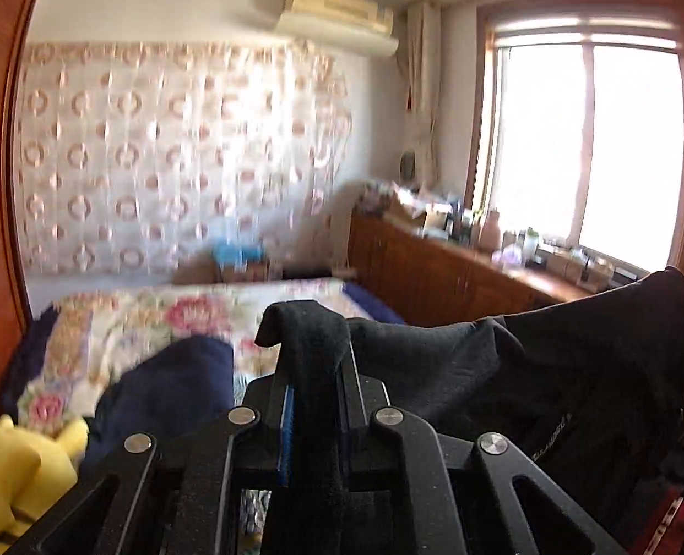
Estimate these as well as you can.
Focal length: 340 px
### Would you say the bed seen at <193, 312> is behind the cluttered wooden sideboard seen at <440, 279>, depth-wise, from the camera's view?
No

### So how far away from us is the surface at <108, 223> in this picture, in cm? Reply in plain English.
Seen from the camera, the surface at <108, 223> lies at a depth of 161.9 cm.

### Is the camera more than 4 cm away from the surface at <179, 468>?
Yes

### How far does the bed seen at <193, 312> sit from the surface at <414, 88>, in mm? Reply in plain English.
The distance separating the surface at <414, 88> and the bed seen at <193, 312> is roughly 2009 mm.

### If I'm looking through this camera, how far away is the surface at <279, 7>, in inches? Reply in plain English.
Seen from the camera, the surface at <279, 7> lies at a depth of 64.8 in.

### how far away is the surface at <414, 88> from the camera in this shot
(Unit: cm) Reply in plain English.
In camera coordinates, the surface at <414, 88> has a depth of 208.4 cm.

